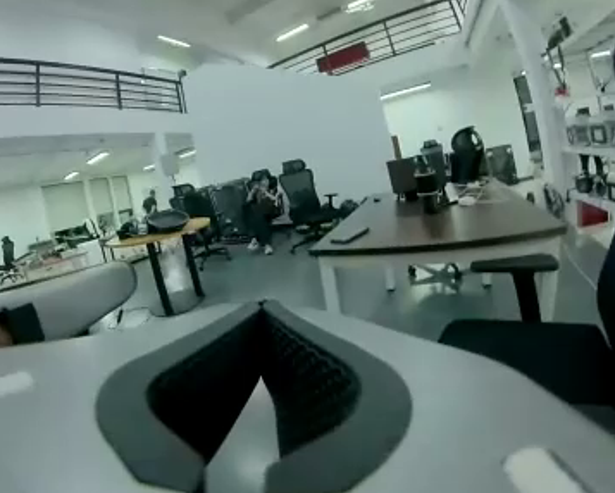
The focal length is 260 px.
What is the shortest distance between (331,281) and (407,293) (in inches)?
44.30

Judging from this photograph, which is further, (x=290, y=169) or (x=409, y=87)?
(x=409, y=87)

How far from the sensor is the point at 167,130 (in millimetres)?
4109

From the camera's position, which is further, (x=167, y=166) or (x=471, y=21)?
(x=167, y=166)

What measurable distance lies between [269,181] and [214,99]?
1.965m

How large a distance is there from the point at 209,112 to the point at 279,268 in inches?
130.48

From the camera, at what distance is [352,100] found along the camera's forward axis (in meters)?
3.246

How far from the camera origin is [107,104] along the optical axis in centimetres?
319.6

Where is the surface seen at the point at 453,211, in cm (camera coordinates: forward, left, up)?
(97.7, -57.6, 11.6)

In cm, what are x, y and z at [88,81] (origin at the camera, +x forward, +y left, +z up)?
(280.3, 362.3, 256.6)

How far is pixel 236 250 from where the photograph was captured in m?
3.762

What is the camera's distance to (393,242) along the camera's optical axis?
0.810m

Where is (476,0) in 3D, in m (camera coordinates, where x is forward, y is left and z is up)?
(2.024, -2.210, 2.728)

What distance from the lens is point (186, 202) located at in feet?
9.414

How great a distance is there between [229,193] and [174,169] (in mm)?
1130

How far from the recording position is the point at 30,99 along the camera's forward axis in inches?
82.52

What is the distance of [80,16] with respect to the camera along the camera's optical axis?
248.5cm

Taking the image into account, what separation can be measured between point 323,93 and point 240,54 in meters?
4.659

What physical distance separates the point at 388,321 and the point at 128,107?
4.881m

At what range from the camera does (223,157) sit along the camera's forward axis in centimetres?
428.6
